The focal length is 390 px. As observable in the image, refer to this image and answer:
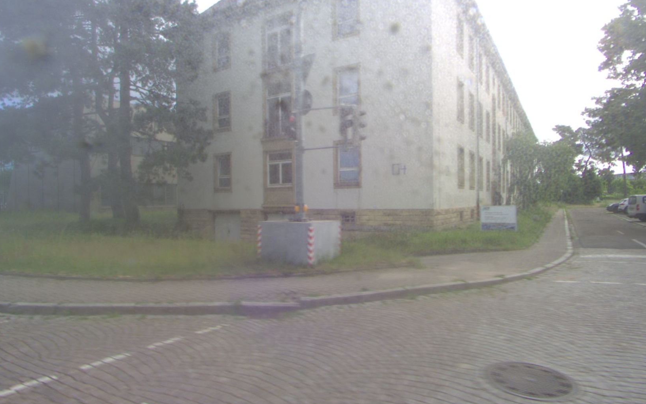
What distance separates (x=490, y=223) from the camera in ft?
50.4

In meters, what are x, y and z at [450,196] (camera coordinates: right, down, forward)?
(6.28, -0.26, 19.00)

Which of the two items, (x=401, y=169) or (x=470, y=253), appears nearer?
(x=470, y=253)

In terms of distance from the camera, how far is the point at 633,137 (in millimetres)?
19065

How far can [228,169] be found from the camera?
2445cm

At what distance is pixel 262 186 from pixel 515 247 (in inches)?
532

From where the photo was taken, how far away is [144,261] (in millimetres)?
8720

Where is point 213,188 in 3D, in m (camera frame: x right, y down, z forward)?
(-6.69, -0.78, 23.74)

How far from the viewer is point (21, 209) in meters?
31.6

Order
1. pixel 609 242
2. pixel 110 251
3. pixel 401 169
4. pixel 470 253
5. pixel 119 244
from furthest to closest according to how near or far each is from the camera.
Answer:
pixel 401 169, pixel 609 242, pixel 470 253, pixel 119 244, pixel 110 251

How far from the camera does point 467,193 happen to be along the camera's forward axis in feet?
73.3

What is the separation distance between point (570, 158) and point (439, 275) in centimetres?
2911

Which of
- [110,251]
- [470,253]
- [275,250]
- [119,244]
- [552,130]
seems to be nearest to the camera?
[275,250]

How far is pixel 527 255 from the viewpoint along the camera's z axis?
1103 centimetres

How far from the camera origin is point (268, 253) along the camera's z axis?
867 cm

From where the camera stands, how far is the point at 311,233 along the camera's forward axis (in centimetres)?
823

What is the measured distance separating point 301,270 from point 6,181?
44814 mm

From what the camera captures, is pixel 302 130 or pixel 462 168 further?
pixel 462 168

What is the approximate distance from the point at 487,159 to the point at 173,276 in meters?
25.5

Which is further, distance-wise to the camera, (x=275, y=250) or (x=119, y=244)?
(x=119, y=244)

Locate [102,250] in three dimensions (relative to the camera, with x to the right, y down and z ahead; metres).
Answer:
(-4.96, 1.04, 8.77)

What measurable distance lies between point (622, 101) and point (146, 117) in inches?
926

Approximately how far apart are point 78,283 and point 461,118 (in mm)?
19471
